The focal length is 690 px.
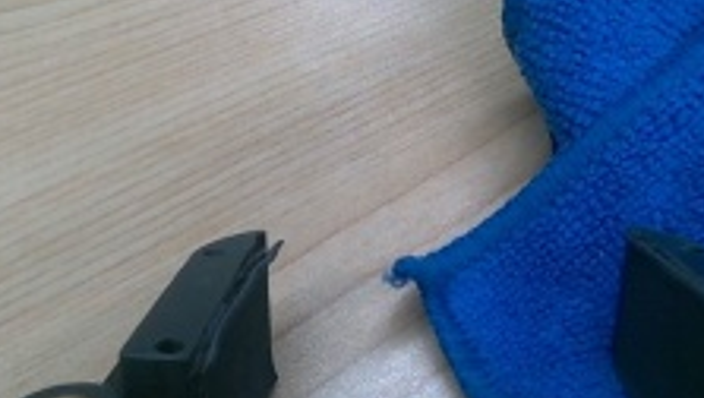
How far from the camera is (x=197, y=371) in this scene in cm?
6.7

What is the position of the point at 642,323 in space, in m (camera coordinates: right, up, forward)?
(0.037, -0.016, 0.085)

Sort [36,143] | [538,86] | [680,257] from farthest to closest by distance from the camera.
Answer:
[36,143]
[538,86]
[680,257]

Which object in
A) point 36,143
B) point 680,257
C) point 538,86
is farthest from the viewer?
point 36,143

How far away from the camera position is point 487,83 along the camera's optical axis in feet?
0.46

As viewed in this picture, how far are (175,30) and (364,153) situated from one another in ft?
0.17

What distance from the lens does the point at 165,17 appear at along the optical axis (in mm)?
153

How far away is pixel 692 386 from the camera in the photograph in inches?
2.93

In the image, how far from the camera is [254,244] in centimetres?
9.1

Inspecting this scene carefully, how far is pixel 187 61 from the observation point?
14.5 centimetres

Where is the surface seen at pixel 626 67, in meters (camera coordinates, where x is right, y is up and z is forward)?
(0.041, 0.019, 0.101)

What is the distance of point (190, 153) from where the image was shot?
0.13 metres

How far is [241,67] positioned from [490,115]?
0.170 feet

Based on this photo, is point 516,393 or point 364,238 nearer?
point 516,393

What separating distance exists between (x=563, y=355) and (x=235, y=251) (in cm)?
4.6

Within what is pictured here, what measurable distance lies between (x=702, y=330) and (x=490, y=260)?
3.0cm

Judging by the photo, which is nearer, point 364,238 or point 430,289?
point 430,289

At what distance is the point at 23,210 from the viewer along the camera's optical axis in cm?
12.6

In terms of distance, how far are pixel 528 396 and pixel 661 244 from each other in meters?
0.03

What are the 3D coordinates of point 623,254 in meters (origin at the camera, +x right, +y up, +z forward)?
(0.037, -0.008, 0.091)

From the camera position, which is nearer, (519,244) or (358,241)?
(519,244)

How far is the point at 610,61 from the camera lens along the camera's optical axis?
10.1 centimetres

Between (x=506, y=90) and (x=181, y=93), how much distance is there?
0.07 m
